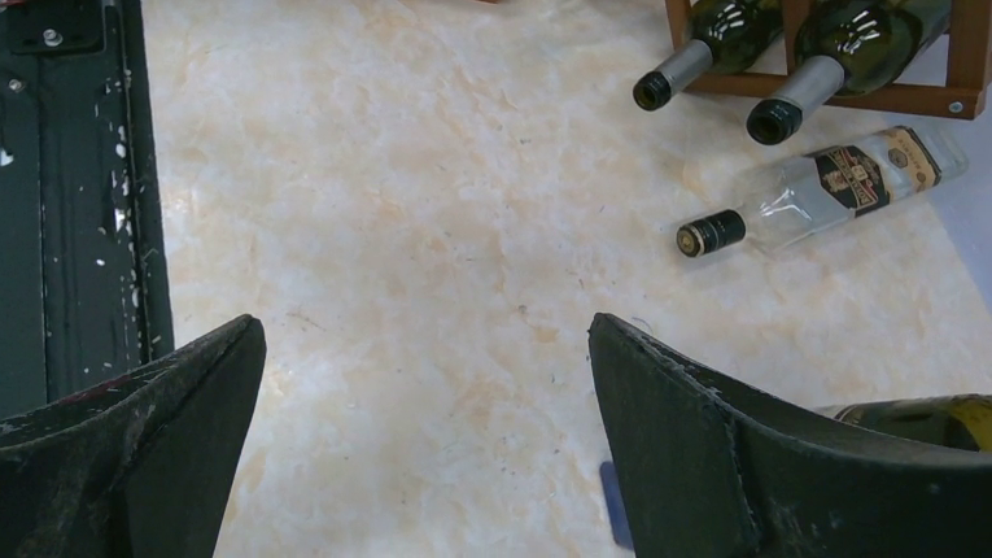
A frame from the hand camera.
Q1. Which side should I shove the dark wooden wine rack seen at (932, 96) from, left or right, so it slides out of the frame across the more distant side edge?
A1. right

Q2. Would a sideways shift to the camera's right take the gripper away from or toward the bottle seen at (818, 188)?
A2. toward

